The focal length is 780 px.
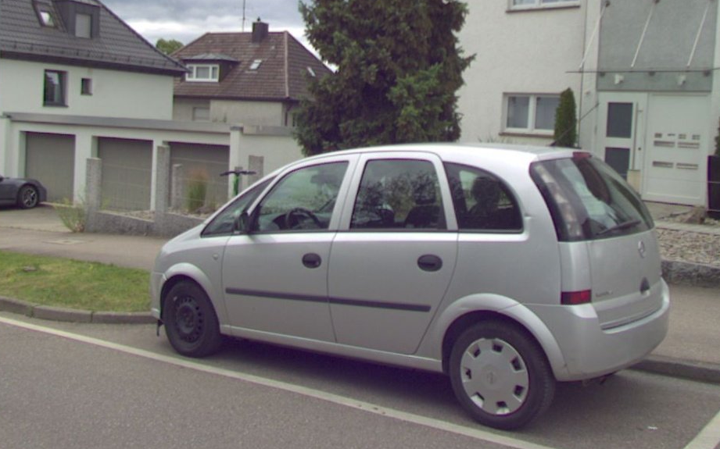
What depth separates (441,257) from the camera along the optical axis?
4.63 m

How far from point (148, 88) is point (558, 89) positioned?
2295 cm

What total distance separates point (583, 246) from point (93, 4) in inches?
1336

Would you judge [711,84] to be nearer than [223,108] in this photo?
Yes

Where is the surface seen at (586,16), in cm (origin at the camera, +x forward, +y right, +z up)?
(1603, 465, 416)

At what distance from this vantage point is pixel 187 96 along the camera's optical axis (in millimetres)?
44595

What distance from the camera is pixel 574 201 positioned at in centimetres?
441

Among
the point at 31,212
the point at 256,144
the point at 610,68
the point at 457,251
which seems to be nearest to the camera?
the point at 457,251

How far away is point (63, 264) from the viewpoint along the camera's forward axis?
11.4 metres

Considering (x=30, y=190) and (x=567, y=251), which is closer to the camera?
(x=567, y=251)

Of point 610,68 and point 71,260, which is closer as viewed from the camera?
point 71,260

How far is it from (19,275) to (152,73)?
26.1 meters

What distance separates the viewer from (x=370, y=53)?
12.5 metres

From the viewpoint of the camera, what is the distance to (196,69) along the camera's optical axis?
4523cm

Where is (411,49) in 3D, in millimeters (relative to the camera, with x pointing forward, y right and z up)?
(12354, 818, 2722)

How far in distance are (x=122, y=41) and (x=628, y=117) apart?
1011 inches

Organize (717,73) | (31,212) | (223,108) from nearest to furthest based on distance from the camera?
(717,73), (31,212), (223,108)

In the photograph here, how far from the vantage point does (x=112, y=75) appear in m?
32.9

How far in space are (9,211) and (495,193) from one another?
20.1m

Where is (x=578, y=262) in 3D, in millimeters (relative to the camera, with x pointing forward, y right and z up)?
(4250, 1151, -189)

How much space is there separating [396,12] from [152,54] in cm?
2581

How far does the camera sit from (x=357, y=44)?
12.6 metres

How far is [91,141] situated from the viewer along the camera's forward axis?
22.6 m
